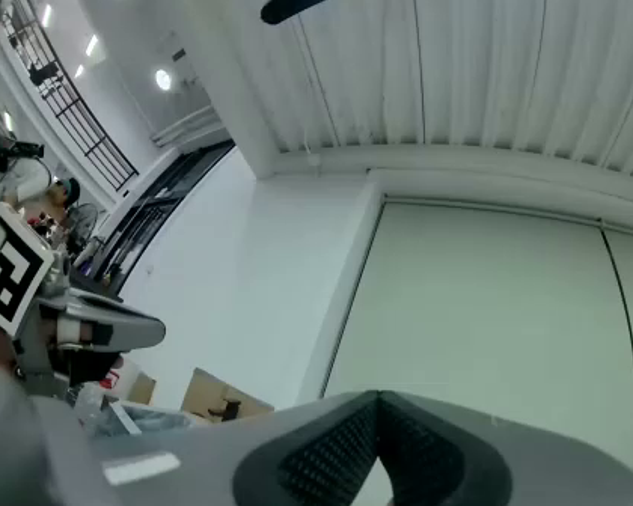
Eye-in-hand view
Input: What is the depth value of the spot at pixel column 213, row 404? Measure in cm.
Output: It's about 103.7 cm away.
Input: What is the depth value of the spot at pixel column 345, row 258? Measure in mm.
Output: Roughly 1273 mm from the viewpoint.
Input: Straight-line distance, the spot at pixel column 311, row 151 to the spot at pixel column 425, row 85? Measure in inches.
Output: roughly 42.8 in
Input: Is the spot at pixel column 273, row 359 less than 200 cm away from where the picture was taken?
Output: Yes
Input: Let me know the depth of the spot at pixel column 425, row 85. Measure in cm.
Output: I'd estimate 121.4 cm.
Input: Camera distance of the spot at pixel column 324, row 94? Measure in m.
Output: It's 1.583 m away.
